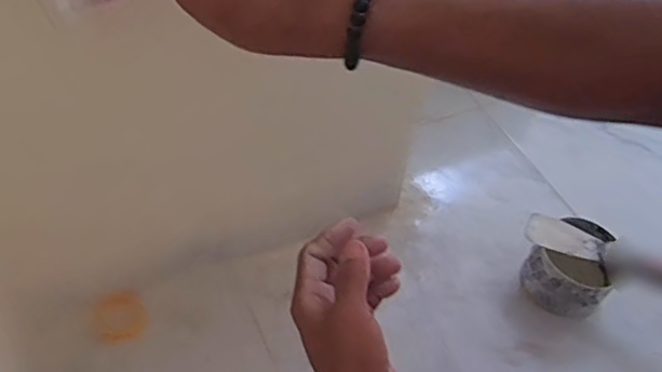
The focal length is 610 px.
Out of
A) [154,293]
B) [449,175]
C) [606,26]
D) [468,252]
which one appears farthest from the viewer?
[449,175]

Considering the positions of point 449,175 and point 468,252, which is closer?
point 468,252

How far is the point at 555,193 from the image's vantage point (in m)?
0.939

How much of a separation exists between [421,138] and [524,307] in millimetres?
290

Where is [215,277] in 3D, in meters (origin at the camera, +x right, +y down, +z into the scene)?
(-0.148, 0.117, 0.769)

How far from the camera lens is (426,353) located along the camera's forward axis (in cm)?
75.1

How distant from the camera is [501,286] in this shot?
0.817 meters

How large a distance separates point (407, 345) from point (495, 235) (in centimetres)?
22.6

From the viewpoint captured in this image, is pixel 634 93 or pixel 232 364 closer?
pixel 634 93

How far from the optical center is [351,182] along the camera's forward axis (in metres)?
0.837

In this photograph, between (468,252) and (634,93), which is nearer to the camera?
(634,93)

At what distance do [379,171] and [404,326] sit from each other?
218 millimetres

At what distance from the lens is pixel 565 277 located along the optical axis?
2.458 ft

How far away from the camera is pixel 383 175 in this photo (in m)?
0.867

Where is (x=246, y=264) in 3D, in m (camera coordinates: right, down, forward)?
(-0.110, 0.102, 0.787)

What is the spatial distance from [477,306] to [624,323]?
0.641ft

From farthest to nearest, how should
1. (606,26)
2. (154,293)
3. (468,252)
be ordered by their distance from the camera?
(468,252), (154,293), (606,26)

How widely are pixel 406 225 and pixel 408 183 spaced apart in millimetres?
77

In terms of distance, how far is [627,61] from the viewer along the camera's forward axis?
1.038 feet

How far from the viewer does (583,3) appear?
0.314 metres

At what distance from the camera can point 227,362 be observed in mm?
738

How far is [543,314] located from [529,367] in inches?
3.29

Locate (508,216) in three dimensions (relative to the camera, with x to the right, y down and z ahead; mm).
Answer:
(259, 45, 911)
